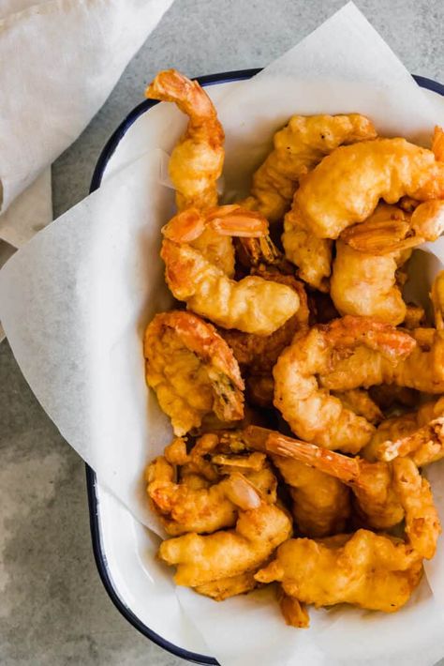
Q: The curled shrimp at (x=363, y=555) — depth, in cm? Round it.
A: 57
